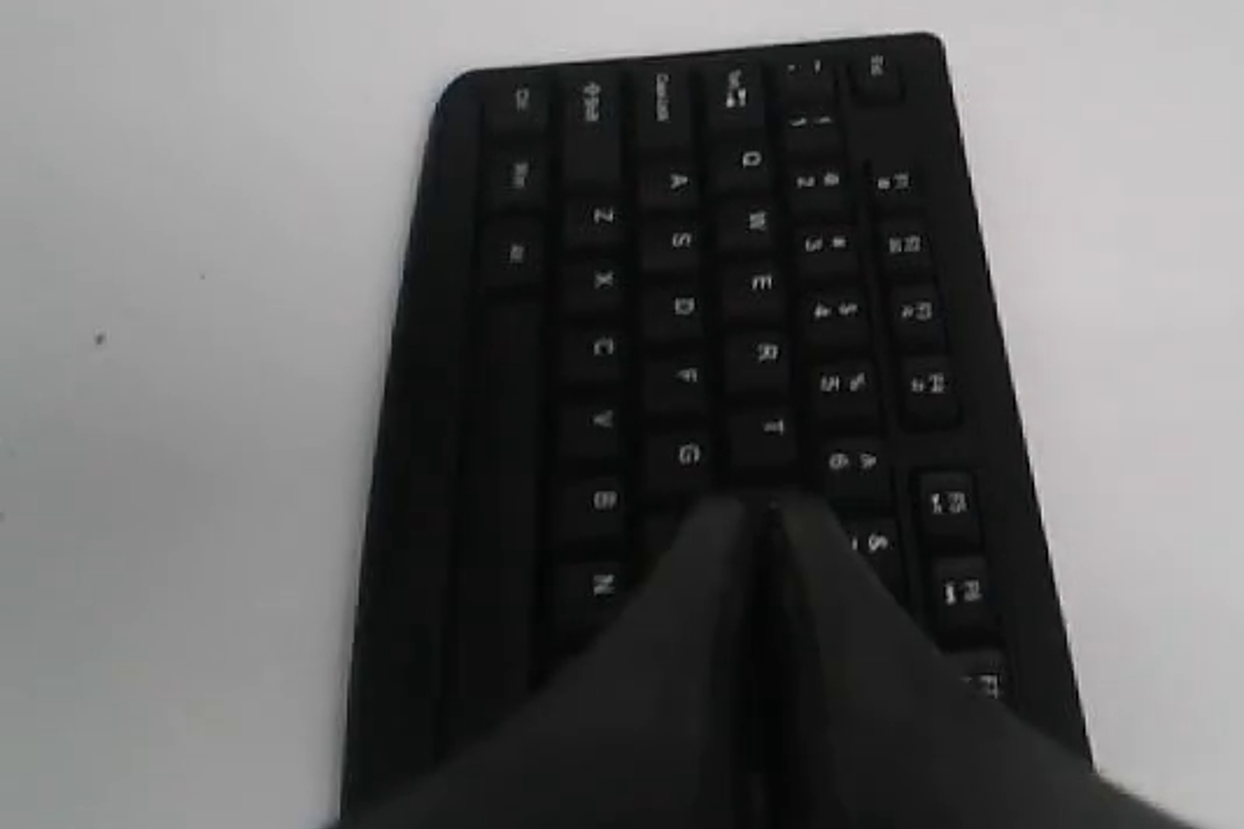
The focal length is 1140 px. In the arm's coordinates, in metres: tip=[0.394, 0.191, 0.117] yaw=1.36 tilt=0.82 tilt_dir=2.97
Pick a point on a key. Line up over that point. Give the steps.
Key: pixel (509, 241)
Where the gripper would land: (762, 765)
Offset right in the picture ≈ -0.062 m
Offset up in the picture ≈ 0.119 m
Picture right, in the arm's axes = (cos(yaw), sin(yaw)) = (cos(1.36), sin(1.36)) = (0.209, 0.978)
Picture up, in the arm's axes = (-sin(yaw), cos(yaw)) = (-0.978, 0.209)
Move = offset right · picture right + offset up · picture up = -0.062 · (0.209, 0.978) + 0.119 · (-0.978, 0.209) = (-0.129, -0.036) m
Target = tip + move = (0.394, 0.191) + (-0.129, -0.036) = (0.265, 0.155) m
Length of the move = √((-0.129)² + (-0.036)²) = 0.134 m
Lined up before moving (within 0.02 m)? 0.134 ≥ 0.02, so no
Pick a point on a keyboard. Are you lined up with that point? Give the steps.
Keyboard: pixel (695, 275)
Where the gripper would land: (762, 765)
Offset right in the picture ≈ -0.016 m
Offset up in the picture ≈ 0.108 m
Picture right, in the arm's axes = (cos(yaw), sin(yaw)) = (cos(1.36), sin(1.36)) = (0.209, 0.978)
Picture up, in the arm's axes = (-sin(yaw), cos(yaw)) = (-0.978, 0.209)
Move = offset right · picture right + offset up · picture up = -0.016 · (0.209, 0.978) + 0.108 · (-0.978, 0.209) = (-0.109, 0.007) m
Target = tip + move = (0.394, 0.191) + (-0.109, 0.007) = (0.285, 0.198) m
Length of the move = √((-0.109)² + 0.007²) = 0.109 m
Lined up (within 0.02 m)? 0.109 ≥ 0.02, so no
